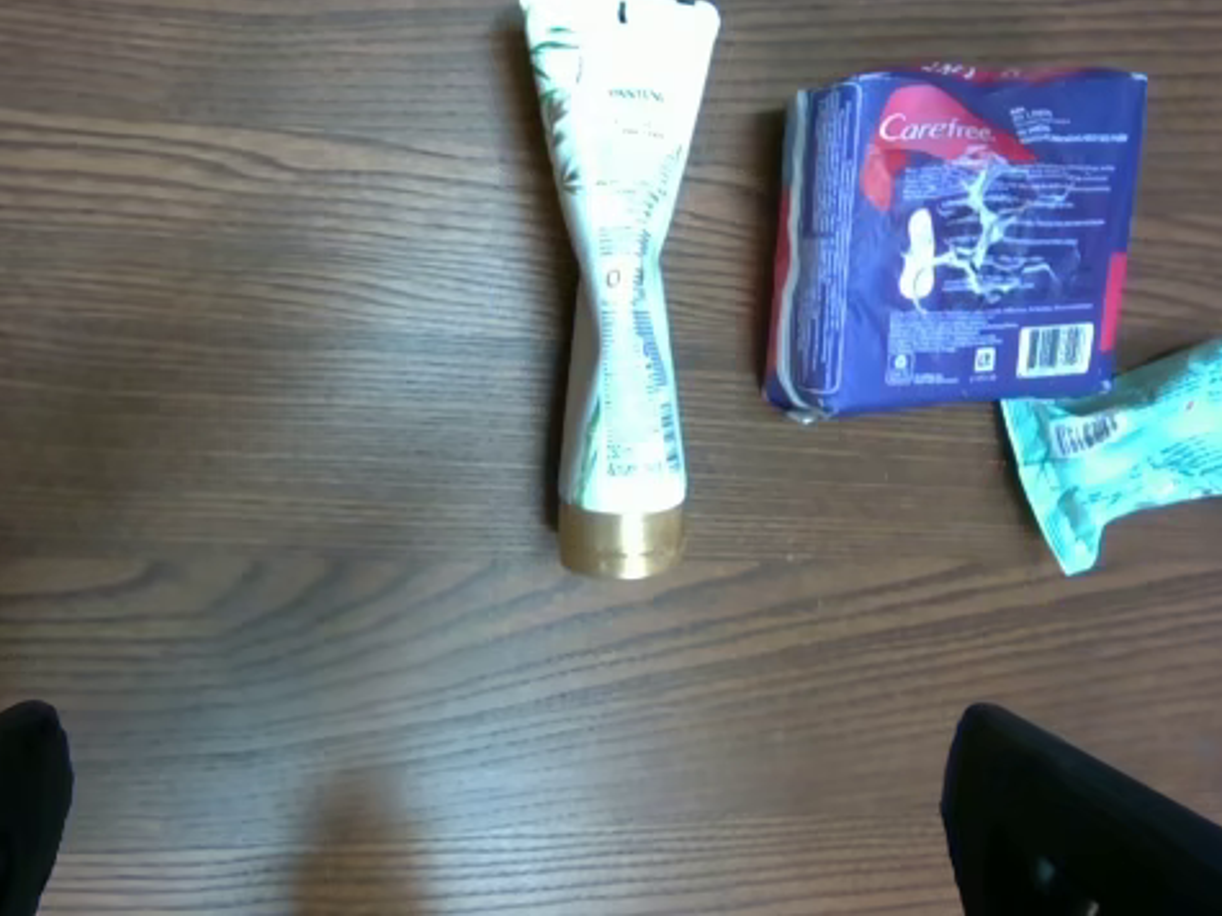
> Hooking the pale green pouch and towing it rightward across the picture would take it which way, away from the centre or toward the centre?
Away from the centre
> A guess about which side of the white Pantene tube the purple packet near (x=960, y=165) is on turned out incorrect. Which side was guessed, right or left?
Left
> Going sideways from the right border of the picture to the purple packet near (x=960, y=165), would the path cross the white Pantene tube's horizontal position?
No
